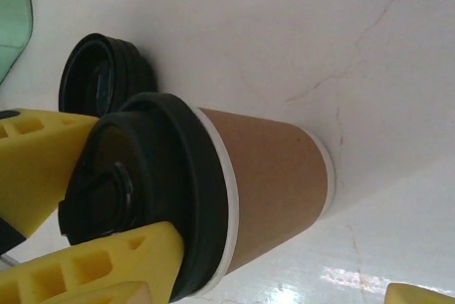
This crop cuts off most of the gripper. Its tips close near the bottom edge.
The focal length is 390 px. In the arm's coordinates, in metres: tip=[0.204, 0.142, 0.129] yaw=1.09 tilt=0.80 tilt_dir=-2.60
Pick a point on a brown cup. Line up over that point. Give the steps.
Brown cup: pixel (264, 186)
Spot straight below the gripper: (434, 218)
Offset right in the picture ≈ -0.044 m
Offset up in the picture ≈ 0.019 m
Picture right, in the arm's axes = (cos(yaw), sin(yaw)) = (cos(1.09), sin(1.09)) = (0.462, 0.887)
Picture up, in the arm's axes = (-sin(yaw), cos(yaw)) = (-0.887, 0.462)
Move = offset right × picture right + offset up × picture up = -0.044 × (0.462, 0.887) + 0.019 × (-0.887, 0.462) = (-0.037, -0.030) m
Target = tip + move = (0.204, 0.142) + (-0.037, -0.030) = (0.167, 0.112) m
Distance to move = √((-0.037)² + (-0.030)²) = 0.048 m
Lined up already (within 0.02 m)? 0.048 ≥ 0.02, so no
